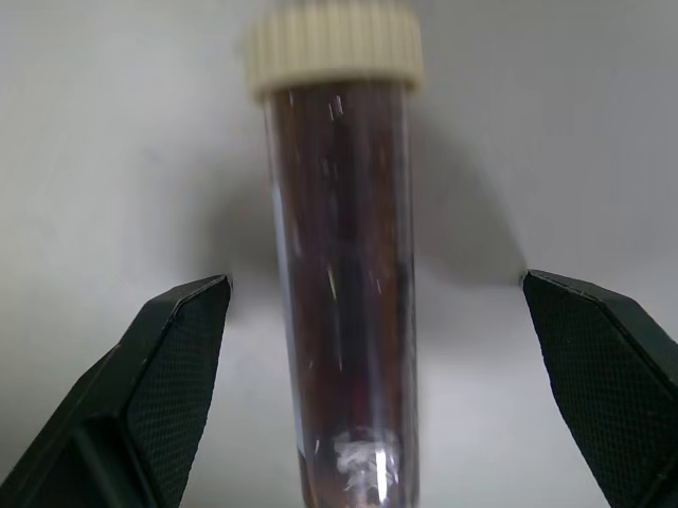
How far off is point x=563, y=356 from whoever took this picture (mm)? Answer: 82 mm.
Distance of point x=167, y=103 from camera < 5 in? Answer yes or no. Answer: Yes.
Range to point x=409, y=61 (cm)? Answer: 7.9 cm.
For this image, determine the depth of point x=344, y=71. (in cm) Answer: 6.9 cm.
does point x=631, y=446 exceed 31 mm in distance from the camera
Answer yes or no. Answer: Yes.
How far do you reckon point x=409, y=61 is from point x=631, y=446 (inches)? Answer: 2.9 in.
